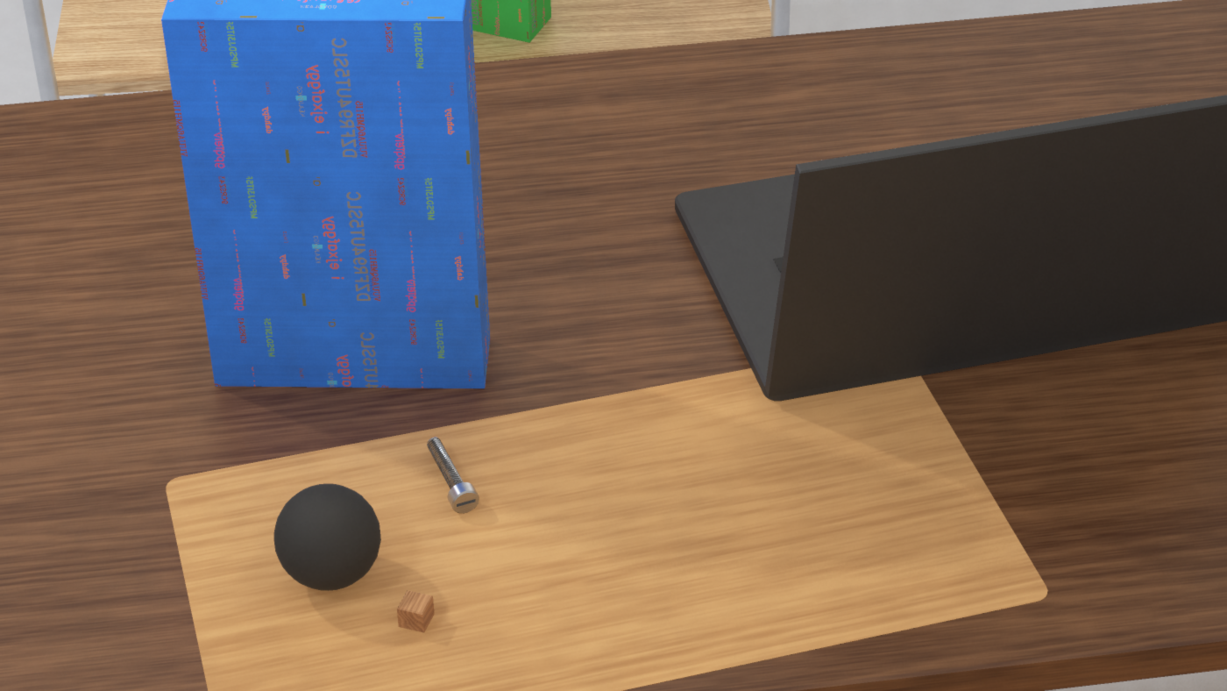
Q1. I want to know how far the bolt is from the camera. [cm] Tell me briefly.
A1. 163 centimetres from the camera.

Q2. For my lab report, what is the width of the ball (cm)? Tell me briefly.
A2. The ball: about 7 centimetres.

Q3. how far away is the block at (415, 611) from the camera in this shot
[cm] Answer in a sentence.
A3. Its depth is about 154 centimetres.

